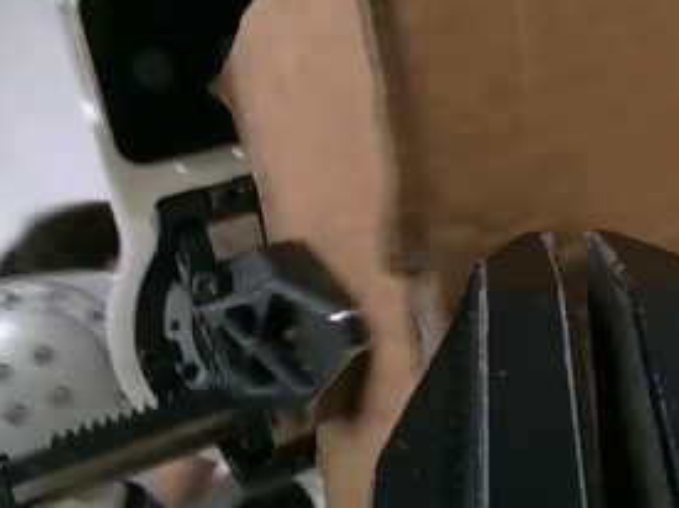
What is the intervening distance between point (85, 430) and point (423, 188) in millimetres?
106

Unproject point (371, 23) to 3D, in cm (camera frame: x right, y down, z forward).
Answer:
(0.3, -2.3, 9.7)

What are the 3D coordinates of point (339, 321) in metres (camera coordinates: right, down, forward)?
(0.000, 0.008, 0.123)

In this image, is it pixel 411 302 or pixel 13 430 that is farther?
pixel 13 430

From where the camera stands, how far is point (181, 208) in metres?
0.201

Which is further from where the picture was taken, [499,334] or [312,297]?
[312,297]

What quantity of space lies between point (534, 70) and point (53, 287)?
19.7cm

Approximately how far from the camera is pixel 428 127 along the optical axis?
0.324ft

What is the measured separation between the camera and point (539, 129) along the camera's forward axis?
0.331 feet

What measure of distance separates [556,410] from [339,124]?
56mm

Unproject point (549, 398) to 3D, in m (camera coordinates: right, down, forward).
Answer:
(0.015, 0.010, 0.067)

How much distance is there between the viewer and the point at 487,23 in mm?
100

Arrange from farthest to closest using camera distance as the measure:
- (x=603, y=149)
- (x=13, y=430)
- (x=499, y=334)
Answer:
(x=13, y=430), (x=603, y=149), (x=499, y=334)

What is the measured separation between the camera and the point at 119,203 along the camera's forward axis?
20.9 cm

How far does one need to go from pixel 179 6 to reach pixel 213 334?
69 millimetres

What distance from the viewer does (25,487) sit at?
0.176m

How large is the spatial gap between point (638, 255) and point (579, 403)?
0.97 inches

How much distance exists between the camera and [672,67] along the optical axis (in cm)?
10.5

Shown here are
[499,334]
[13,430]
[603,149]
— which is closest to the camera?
[499,334]

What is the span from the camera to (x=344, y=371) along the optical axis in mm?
130

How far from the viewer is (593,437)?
6.5cm

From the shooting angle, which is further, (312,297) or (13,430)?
(13,430)

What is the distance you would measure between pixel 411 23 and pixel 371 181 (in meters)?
0.017
